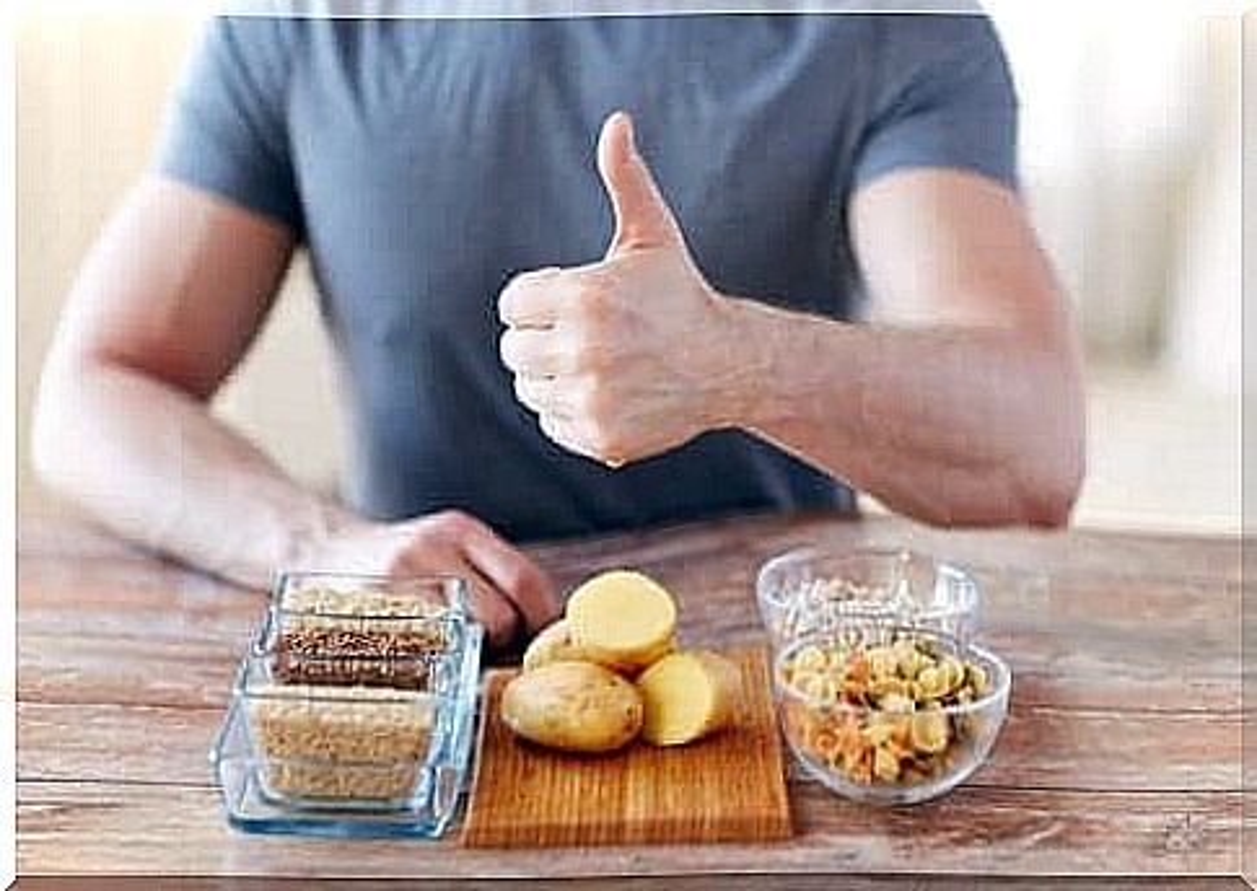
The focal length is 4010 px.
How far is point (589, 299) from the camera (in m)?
2.097
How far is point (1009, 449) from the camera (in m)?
2.260
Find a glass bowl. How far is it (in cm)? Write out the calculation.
Location: (890, 710)
Endpoints: (778, 700), (1004, 718)
Span in the image = sqrt((1004 - 778)**2 + (718 - 700)**2) = 227 px
True span ~ 12.0 cm
Depth = focal length * true span / span in the image = 4010 * 12.0 / 227 = 212.0 cm
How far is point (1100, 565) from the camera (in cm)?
236.2
